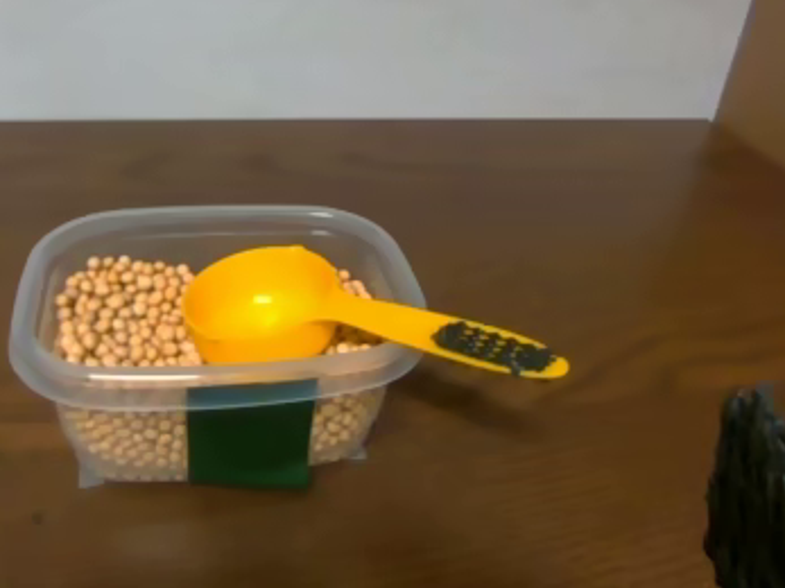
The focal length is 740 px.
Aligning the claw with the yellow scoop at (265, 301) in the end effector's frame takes 2.8 centimetres left and 8.2 centimetres down.
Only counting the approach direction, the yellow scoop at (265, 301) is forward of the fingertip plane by 18.6 centimetres.
